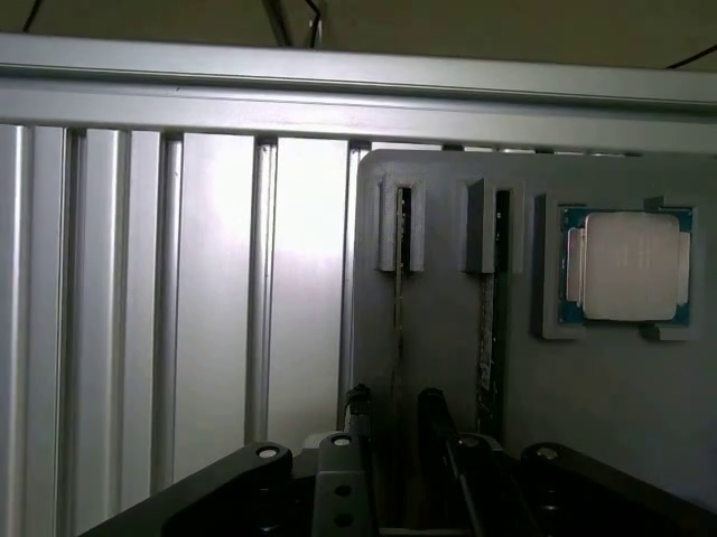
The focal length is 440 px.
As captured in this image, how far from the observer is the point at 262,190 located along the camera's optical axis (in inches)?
7.38

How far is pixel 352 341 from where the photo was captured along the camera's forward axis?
0.182 meters

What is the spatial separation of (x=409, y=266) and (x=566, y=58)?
109.7 cm

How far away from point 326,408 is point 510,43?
1080 millimetres

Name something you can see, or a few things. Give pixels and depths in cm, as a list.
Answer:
- rail (335, 96): 18.6 cm
- grey holder (448, 368): 17.9 cm
- square silver processor chip (627, 265): 16.7 cm
- slatted aluminium table (213, 292): 18.5 cm

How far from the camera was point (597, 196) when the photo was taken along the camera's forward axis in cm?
17.7

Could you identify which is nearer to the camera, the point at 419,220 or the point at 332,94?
the point at 419,220

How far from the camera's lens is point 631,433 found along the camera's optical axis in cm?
18.2

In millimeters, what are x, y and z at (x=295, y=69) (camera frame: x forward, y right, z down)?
(182, -26, -84)

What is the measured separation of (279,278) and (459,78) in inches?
4.45

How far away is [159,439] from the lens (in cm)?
18.7

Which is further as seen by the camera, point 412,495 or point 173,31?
point 173,31

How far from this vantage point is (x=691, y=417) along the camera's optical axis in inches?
7.20

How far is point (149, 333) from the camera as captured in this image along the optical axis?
0.184 meters

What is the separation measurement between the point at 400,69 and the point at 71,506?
231 millimetres

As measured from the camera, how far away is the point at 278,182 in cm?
18.4

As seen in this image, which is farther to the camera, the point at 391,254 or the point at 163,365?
the point at 163,365

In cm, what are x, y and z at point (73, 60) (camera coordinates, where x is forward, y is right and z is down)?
(17.9, -11.7, -8.7)
